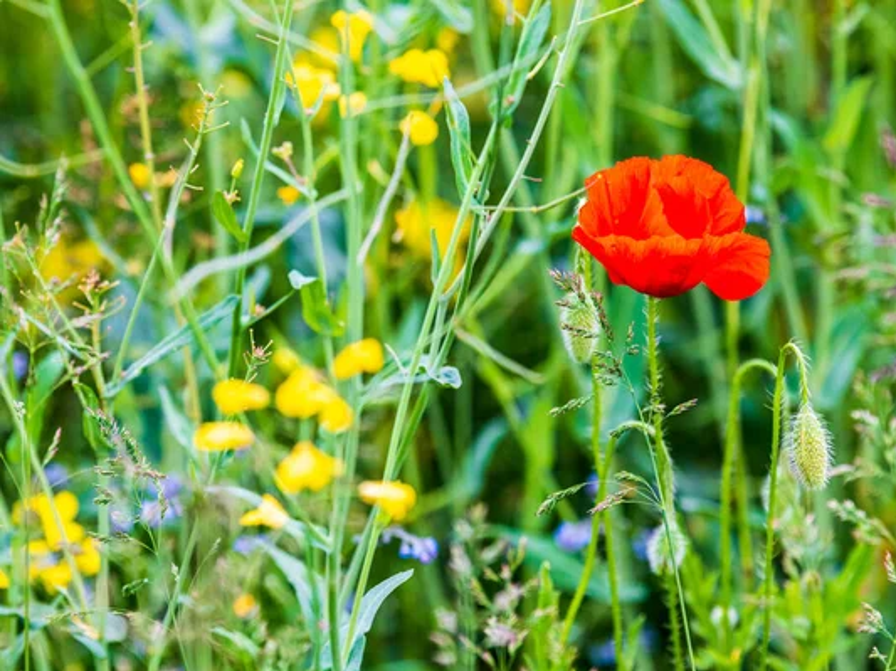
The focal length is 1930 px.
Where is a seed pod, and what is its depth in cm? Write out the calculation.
Pixel: (809, 448)
Edges: (804, 404), (814, 490)
Apparent span = √((814 − 804)² + (490 − 404)²) = 87 px
Physical span ≈ 2.3 cm
Distance = focal length × physical span / apparent span = 1930 × 2.3 / 87 = 51.0 cm
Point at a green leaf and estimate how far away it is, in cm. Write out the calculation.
Pixel: (173, 343)
Edges: (106, 392), (237, 296)
Apparent span = √((237 − 106)² + (392 − 296)²) = 162 px
Physical span ≈ 4.8 cm
Distance = focal length × physical span / apparent span = 1930 × 4.8 / 162 = 57.2 cm
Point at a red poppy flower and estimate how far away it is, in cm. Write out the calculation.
Pixel: (671, 229)
Edges: (589, 197), (769, 268)
Apparent span = √((769 − 589)² + (268 − 197)²) = 193 px
Physical span ≈ 5.1 cm
Distance = focal length × physical span / apparent span = 1930 × 5.1 / 193 = 51.0 cm
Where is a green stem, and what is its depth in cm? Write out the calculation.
Pixel: (727, 491)
Edges: (727, 649), (743, 364)
Apparent span = √((743 − 727)² + (649 − 364)²) = 285 px
Physical span ≈ 8.6 cm
Distance = focal length × physical span / apparent span = 1930 × 8.6 / 285 = 58.2 cm
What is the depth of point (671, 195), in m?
0.524
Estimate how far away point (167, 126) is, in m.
0.867
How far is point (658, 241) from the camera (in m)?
0.501
